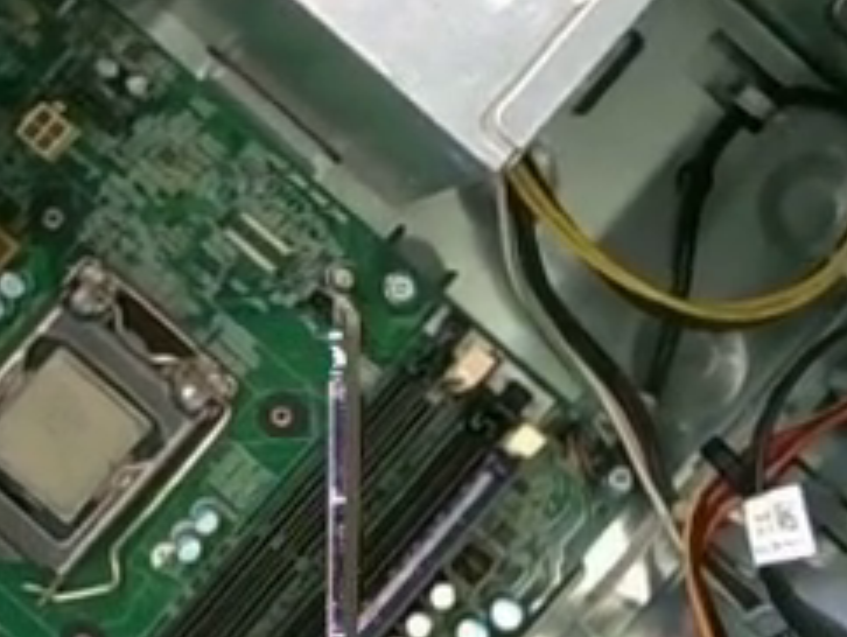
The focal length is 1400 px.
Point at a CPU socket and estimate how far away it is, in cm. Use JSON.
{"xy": [99, 414], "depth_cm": 33.7}
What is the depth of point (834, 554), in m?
0.348
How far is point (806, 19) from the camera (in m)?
0.334
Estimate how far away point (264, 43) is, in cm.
28.6
